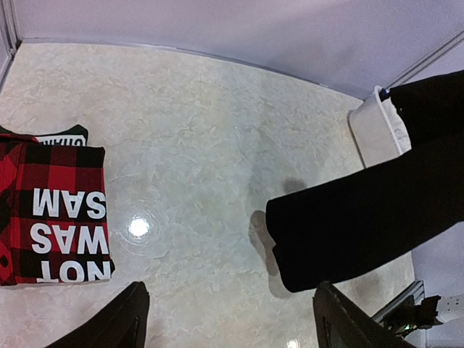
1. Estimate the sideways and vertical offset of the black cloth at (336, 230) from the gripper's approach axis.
14.8 centimeters right, then 12.4 centimeters down
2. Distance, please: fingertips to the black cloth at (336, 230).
27.3 centimeters
